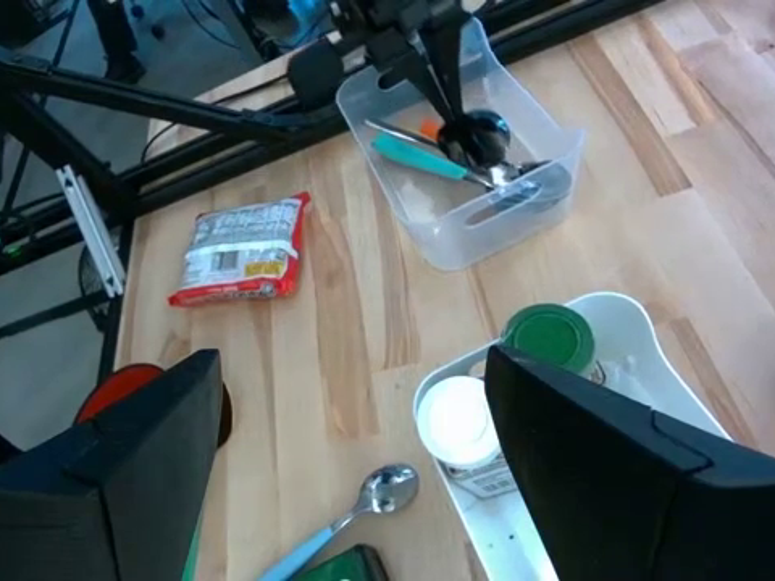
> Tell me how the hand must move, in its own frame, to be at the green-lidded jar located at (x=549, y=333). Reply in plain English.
Using the gripper's own axes, the move from the fingertips to the green-lidded jar located at (x=549, y=333) is 10.6 centimetres to the right, 5.8 centimetres down and 14.1 centimetres forward.
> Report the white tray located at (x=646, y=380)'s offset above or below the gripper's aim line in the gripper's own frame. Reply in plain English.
For the arm to point straight at the white tray located at (x=646, y=380), its up/down shift in the gripper's frame is 10.6 centimetres down.
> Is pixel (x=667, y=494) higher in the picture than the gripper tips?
No.
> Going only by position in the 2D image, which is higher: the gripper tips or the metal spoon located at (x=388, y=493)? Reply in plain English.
The gripper tips are higher in the 2D image.
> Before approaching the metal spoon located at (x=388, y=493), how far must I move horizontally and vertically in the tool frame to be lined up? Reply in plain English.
The in-plane displacement from the gripper axis to the metal spoon located at (x=388, y=493) amounts to 3.9 centimetres to the right and 20.3 centimetres down.
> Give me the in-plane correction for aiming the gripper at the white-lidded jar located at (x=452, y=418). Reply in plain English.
Approximately 5.8 centimetres to the right and 9.8 centimetres down.
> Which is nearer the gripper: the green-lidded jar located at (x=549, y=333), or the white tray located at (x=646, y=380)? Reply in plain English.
The green-lidded jar is nearest.
